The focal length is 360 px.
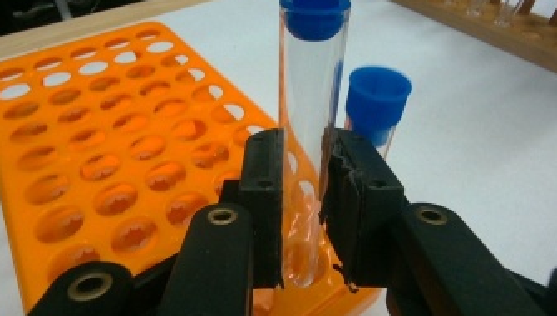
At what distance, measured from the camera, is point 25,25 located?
167.4 cm

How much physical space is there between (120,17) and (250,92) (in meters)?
0.25

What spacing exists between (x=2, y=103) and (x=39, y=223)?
0.321 ft

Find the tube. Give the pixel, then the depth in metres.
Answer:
(311,123), 0.074 metres

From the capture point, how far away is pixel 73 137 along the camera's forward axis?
0.18m

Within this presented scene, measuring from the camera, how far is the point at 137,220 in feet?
0.47

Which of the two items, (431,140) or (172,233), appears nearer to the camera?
(172,233)

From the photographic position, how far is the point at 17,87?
21.2cm

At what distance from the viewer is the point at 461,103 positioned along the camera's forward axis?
0.927 feet

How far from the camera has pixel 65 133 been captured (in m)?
0.18

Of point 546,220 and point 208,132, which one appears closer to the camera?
point 208,132

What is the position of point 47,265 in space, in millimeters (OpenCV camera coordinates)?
(-84, 39, 129)

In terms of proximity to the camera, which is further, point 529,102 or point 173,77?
point 529,102

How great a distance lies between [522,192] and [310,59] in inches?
8.44

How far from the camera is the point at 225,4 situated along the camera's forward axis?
40.9 cm

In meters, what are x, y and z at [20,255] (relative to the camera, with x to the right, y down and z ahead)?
(-0.096, 0.036, 0.132)

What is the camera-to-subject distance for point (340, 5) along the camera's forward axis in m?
0.06

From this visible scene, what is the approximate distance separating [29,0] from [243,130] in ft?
7.02
